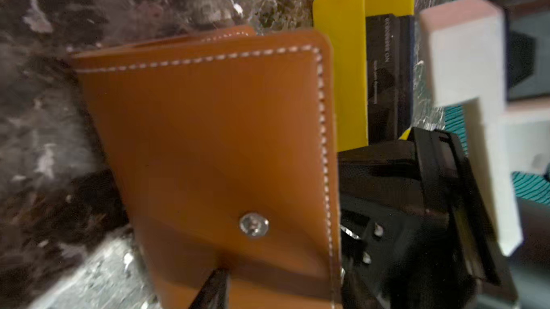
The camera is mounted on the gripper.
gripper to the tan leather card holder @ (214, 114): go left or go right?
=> Left.
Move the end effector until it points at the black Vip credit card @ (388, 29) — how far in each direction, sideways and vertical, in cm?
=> 7.5 cm to the right, 6.1 cm up.
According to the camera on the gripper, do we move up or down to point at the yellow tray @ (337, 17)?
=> Up.
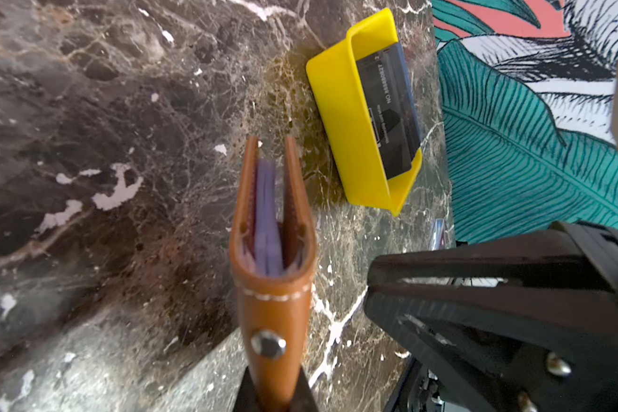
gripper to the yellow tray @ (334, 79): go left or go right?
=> Right.
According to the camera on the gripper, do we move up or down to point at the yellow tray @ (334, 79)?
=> Up.
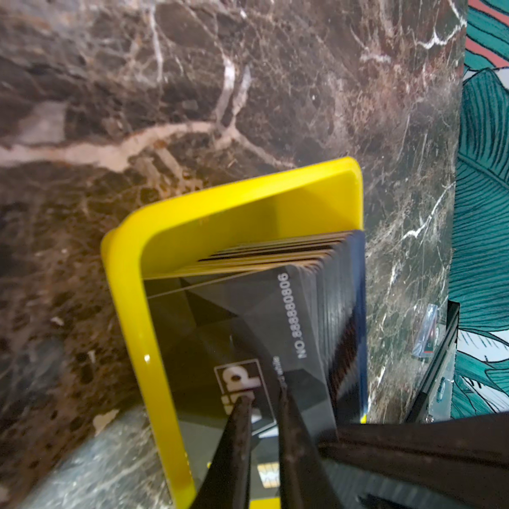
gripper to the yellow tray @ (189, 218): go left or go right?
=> Left.
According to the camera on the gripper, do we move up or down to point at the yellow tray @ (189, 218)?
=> Up.
